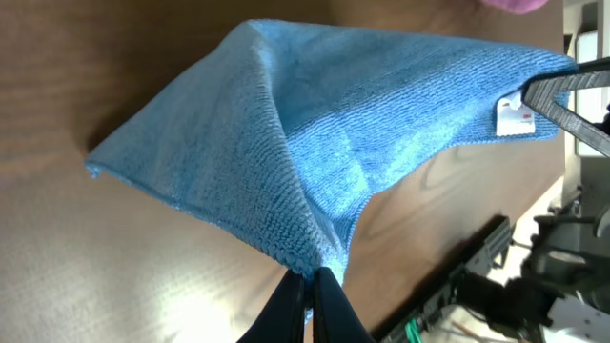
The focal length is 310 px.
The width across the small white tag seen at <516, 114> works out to 2.1 centimeters.
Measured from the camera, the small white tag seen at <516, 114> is 19.2 centimeters away.
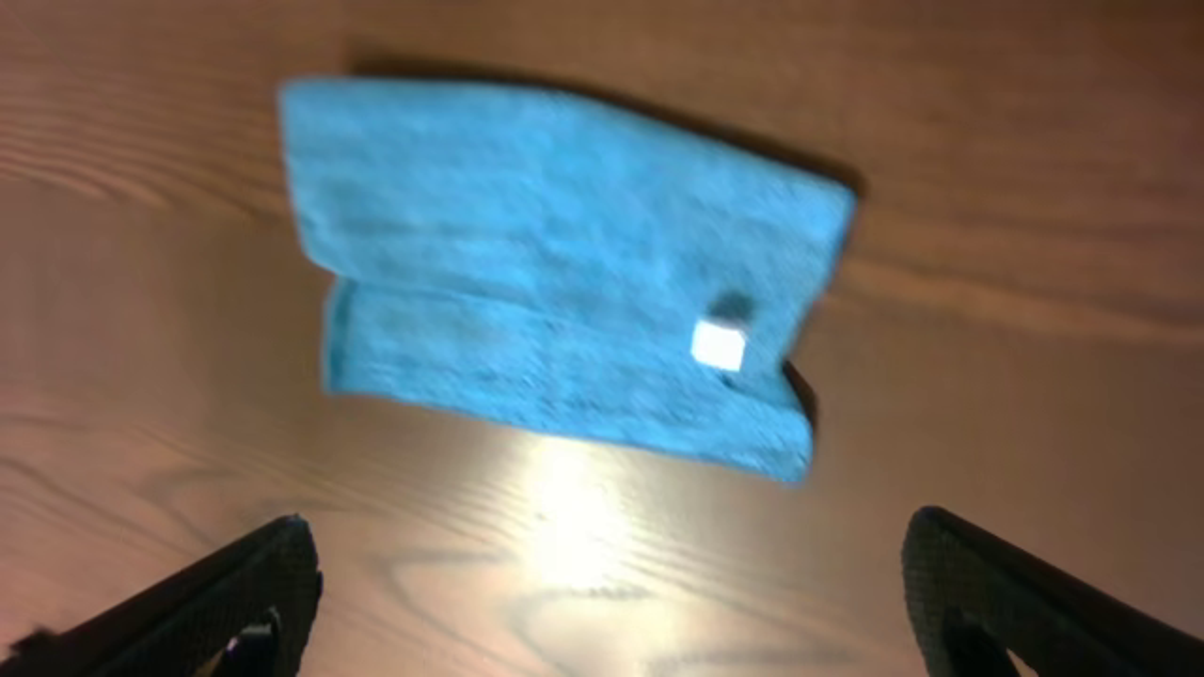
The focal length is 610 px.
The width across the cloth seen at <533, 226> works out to 18.0 centimeters.
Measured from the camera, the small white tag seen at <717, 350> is 29.1 centimeters away.
